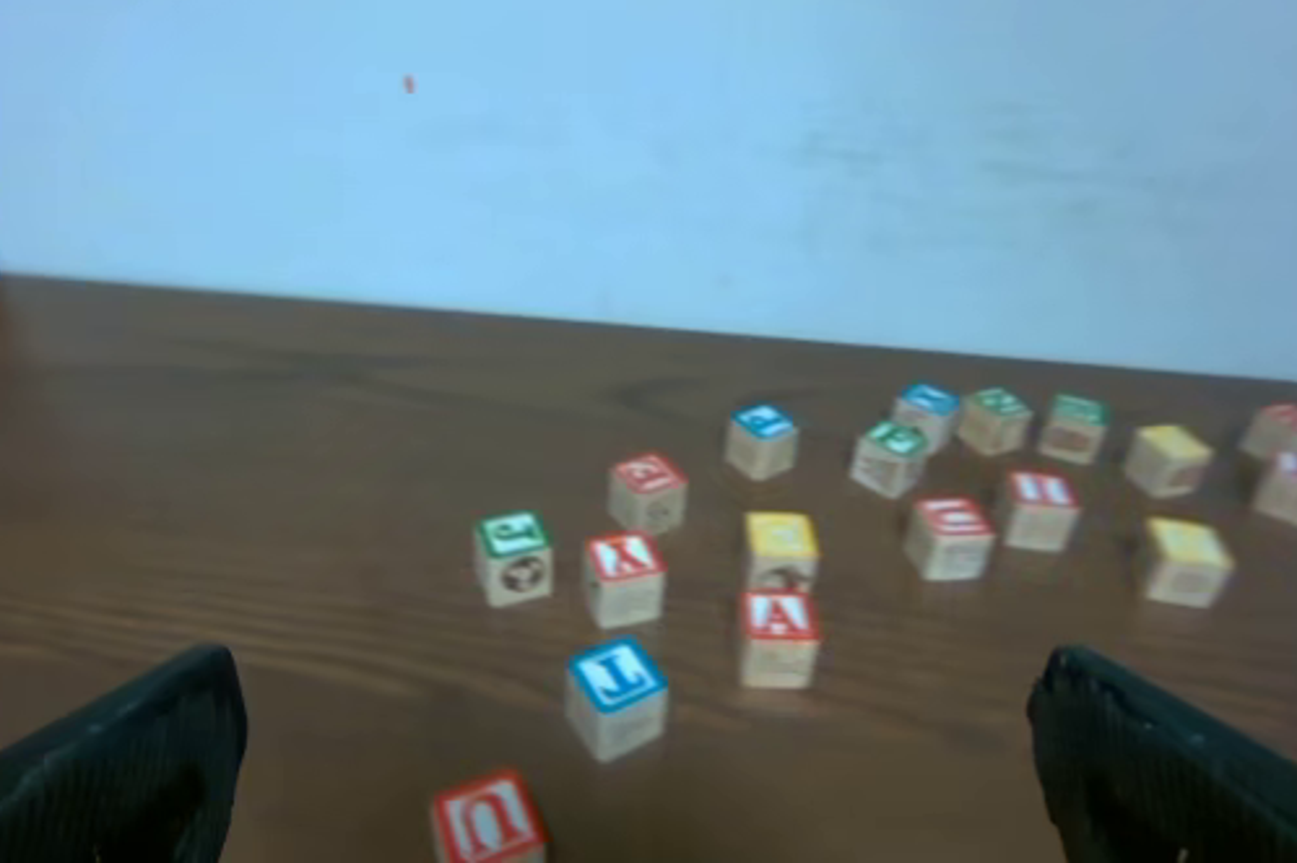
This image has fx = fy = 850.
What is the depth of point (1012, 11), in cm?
52.7
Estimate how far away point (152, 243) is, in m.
0.65
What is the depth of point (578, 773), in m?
0.33
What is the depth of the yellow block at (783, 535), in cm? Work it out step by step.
True size ≈ 3.2 cm
Edge pixels: (749, 535), (814, 535)
Apparent size = 814 - 749 = 65 px
Depth = focal length × true size / apparent size = 850 × 3.2 / 65 = 41.8 cm
